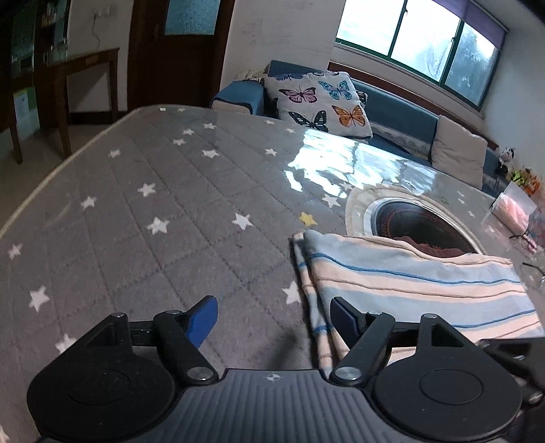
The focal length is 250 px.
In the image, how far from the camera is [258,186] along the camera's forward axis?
325 millimetres

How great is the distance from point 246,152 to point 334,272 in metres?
0.259

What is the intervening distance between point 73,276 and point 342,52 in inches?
100.04

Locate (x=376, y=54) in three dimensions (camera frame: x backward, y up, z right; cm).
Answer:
(-188.7, 186.6, 102.7)

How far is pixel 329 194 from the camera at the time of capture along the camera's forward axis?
348 mm

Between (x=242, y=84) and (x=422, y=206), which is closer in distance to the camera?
(x=422, y=206)

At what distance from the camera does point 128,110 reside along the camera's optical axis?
178.8 centimetres

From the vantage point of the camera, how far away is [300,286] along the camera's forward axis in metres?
0.227

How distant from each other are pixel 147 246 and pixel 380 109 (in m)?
1.908

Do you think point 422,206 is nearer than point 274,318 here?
No

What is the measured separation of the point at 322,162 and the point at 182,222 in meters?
0.270

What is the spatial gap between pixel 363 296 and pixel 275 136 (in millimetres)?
363

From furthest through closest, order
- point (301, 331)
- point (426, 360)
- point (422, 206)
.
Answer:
point (422, 206)
point (301, 331)
point (426, 360)

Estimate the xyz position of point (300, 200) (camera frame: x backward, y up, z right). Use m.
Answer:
(-0.322, 0.050, 0.033)

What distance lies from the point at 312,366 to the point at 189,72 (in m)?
2.286

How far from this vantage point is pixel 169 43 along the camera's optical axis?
1.541 m

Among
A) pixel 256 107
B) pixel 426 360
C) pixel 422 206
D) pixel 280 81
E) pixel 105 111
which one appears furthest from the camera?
pixel 105 111

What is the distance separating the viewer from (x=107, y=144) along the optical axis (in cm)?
34.2

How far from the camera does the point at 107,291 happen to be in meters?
0.179

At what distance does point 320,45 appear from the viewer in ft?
4.757

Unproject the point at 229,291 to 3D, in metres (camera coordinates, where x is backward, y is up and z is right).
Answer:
(-0.208, -0.044, -0.038)

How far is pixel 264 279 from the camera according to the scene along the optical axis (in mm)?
224
